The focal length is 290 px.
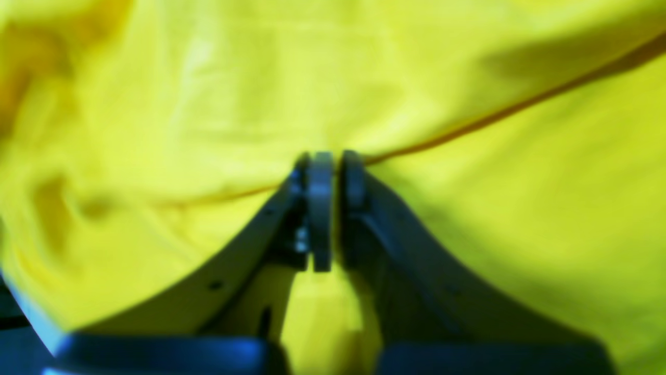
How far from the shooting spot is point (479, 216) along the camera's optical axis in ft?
0.385

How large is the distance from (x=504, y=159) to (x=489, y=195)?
1.5cm

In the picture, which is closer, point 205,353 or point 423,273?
point 205,353

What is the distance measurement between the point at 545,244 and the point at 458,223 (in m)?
0.032

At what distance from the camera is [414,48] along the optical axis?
0.116 meters

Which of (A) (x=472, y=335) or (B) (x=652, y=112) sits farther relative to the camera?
(B) (x=652, y=112)

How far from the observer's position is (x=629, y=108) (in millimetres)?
100

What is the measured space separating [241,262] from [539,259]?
0.111 m

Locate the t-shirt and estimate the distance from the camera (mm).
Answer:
(468, 208), 118 mm

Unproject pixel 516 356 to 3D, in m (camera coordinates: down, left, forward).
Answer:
(0.024, -0.026, 0.040)

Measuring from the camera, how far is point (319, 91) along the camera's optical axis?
0.425ft

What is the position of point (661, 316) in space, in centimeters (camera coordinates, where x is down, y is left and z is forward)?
(4.5, -11.4, 9.7)

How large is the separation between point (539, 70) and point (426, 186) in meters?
0.058

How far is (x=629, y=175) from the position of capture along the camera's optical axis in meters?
0.100

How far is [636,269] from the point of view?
0.099 meters

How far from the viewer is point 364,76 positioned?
0.408 feet

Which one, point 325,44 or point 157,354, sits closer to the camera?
point 157,354

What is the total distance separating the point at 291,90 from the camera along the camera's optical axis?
13.1 cm
